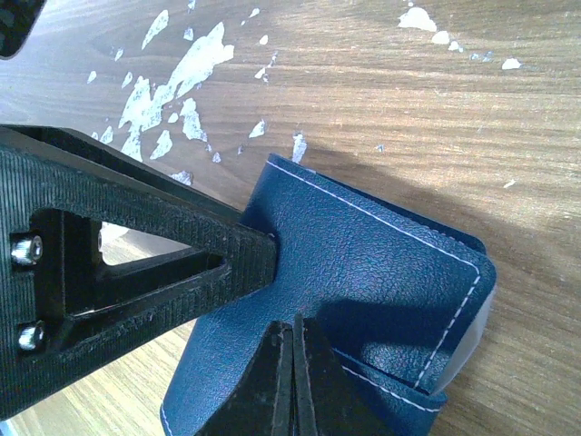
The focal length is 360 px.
### Guess how far the surface at (456, 264) is from the lens. I need it in mm. Say it as you would aloud.
Eighty-three millimetres

### Could you work out the distance between the surface at (444, 366) and the surface at (59, 232), in mm? Say it as you would aloud.
One hundred millimetres

### Checking: how far is the surface at (444, 366) from my camera right now, in mm? Say it as you would aloud.
Eighty-one millimetres

### How far is the surface at (172, 366) from me, looking through this camera, in mm? Say it as you would aloud.
One hundred fifty-six millimetres

### What's the straight distance from the surface at (172, 366) over to the surface at (456, 264), in mm? Say it as you would aloud.
One hundred thirty millimetres

### Tell me which of the surface at (274, 29) and the surface at (531, 41) sits nearer to the lens.
The surface at (531, 41)

### What's the range from the camera to the surface at (357, 79), in mm? Say it as you would aloud.
One hundred twenty-six millimetres

